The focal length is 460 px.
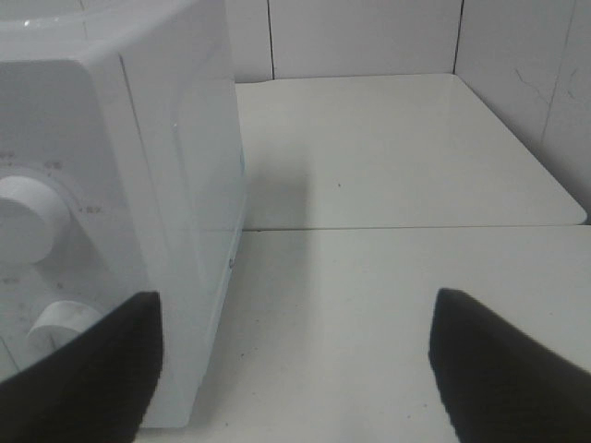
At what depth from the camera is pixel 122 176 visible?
0.206 meters

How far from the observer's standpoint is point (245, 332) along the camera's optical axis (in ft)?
1.273

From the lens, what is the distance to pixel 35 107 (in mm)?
189

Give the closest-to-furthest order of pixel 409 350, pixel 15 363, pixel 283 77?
pixel 15 363 → pixel 409 350 → pixel 283 77

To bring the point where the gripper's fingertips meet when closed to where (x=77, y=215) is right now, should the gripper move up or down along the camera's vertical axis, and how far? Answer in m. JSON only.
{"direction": "up", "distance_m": 0.026}

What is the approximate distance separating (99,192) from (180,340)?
115mm

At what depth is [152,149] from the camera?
9.42 inches

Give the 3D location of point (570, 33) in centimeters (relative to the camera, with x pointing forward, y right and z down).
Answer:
(58.1, 34.3, -21.2)

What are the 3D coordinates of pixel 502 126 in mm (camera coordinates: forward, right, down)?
(752, 335, -124)

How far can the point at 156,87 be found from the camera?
0.248m

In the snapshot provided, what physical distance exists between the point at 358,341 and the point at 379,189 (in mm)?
258

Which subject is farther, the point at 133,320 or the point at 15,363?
the point at 15,363

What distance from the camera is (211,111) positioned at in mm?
374

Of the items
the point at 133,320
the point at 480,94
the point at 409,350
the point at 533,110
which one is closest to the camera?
the point at 133,320

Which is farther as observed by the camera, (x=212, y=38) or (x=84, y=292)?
(x=212, y=38)

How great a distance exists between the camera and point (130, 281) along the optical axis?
0.767ft

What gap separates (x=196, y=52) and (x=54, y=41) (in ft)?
0.432

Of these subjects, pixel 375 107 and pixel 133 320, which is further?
pixel 375 107

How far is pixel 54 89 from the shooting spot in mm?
186

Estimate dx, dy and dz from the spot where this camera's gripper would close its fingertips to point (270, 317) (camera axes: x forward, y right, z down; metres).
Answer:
(0.281, -0.022, 0.068)

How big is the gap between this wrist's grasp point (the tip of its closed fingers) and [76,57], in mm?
138

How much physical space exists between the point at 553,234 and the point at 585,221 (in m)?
0.055

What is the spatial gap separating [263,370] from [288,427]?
52mm

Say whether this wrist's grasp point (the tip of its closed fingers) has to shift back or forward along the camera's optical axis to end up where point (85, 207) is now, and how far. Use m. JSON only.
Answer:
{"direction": "forward", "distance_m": 0.092}

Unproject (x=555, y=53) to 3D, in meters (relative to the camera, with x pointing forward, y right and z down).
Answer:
(0.616, 0.344, -0.198)

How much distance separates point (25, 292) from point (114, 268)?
2.07 inches

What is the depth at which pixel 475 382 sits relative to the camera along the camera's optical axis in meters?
0.097
